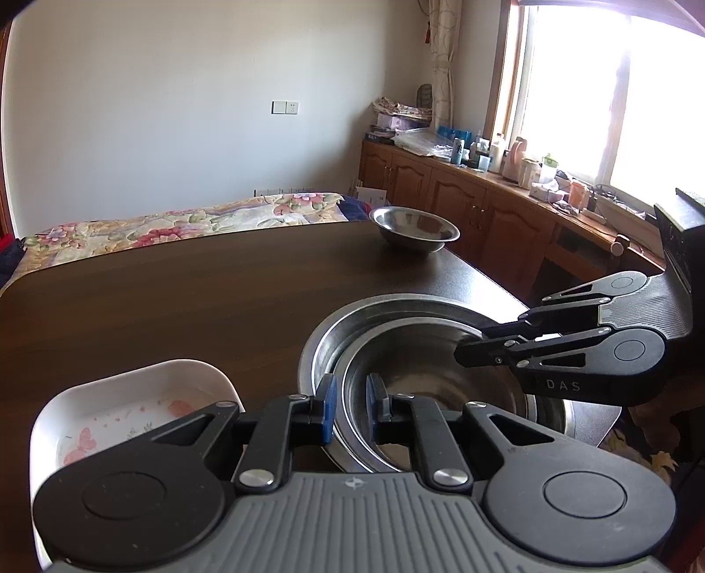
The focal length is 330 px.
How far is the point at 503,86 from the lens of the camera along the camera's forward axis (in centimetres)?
144.2

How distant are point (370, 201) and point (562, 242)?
1.300 metres

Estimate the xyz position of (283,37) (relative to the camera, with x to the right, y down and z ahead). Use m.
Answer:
(-0.447, -1.648, 1.461)

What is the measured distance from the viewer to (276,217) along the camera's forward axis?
4.011 ft

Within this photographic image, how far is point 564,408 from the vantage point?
0.155 metres

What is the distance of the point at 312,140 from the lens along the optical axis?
6.458ft

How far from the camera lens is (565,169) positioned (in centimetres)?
138.4

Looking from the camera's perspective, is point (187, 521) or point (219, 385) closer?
point (187, 521)

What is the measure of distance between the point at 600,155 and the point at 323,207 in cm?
141.9

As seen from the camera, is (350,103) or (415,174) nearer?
(415,174)

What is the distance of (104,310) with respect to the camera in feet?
0.884

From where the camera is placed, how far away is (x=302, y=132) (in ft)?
6.251

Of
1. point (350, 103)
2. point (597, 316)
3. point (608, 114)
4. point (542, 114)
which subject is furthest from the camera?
point (350, 103)

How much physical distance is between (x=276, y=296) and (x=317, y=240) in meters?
0.150

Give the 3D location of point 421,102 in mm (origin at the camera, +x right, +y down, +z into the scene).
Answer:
(466, -1494, 2016)

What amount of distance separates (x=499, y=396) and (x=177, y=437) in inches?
7.24

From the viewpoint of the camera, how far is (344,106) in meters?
1.916

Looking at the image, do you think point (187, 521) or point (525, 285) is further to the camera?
point (525, 285)

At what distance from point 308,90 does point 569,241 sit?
1.744 m

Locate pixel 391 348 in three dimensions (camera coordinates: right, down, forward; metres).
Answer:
(0.022, 0.026, 0.212)

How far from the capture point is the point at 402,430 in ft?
0.329

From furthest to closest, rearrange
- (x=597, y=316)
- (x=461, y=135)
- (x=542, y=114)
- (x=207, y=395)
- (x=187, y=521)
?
(x=461, y=135) > (x=542, y=114) > (x=207, y=395) > (x=597, y=316) > (x=187, y=521)

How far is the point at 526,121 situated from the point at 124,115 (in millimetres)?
2340
